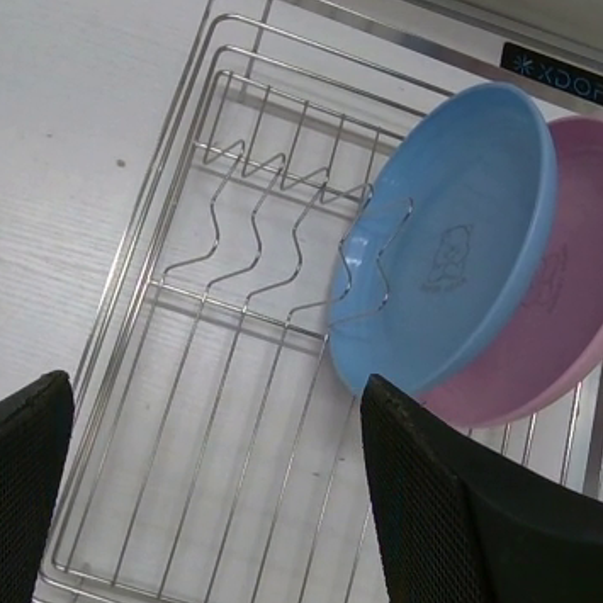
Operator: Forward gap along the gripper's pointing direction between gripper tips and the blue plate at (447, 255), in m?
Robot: 0.202 m
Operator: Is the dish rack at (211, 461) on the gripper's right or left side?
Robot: Left
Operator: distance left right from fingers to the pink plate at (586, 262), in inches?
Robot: 7.7 in to the right
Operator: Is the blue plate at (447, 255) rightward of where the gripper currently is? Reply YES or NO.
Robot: YES
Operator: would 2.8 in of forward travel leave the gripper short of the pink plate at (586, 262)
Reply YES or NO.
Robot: YES
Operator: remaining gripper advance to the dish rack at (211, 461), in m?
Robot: 0.131 m
